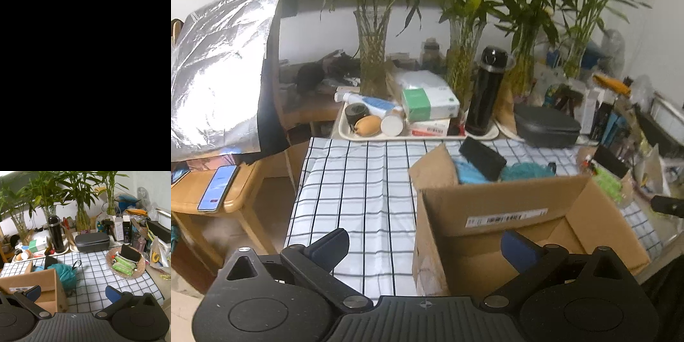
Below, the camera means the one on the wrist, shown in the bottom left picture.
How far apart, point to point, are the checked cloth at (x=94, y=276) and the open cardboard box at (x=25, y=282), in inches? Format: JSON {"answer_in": 11.7}
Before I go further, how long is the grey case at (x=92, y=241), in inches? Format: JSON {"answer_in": 7.8}
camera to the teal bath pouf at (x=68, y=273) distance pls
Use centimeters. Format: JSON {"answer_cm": 37.9}
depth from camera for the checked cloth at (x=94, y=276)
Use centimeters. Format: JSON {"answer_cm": 44.3}
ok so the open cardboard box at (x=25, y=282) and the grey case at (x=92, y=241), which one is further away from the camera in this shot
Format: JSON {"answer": "grey case"}
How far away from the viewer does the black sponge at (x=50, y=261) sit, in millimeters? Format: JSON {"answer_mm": 514}
